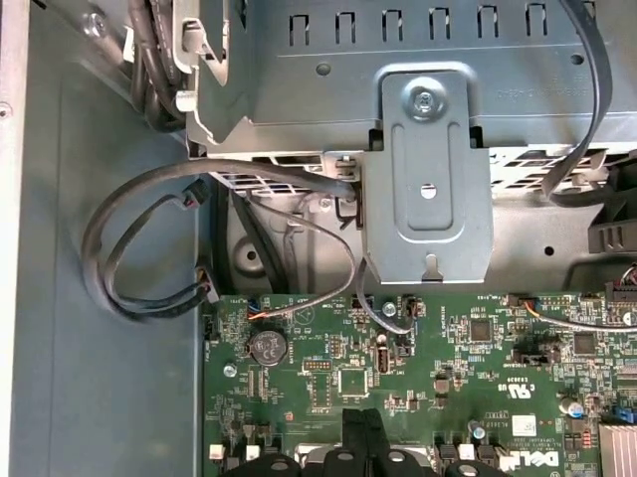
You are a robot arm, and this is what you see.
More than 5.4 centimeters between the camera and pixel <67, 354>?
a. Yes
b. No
a.
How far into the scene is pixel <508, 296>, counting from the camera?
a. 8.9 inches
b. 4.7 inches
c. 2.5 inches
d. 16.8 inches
a.
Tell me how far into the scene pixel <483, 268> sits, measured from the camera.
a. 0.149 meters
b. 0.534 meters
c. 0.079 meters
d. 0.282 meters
a.
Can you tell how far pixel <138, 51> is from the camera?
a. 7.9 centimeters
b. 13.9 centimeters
b.
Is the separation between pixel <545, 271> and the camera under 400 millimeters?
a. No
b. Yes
b.
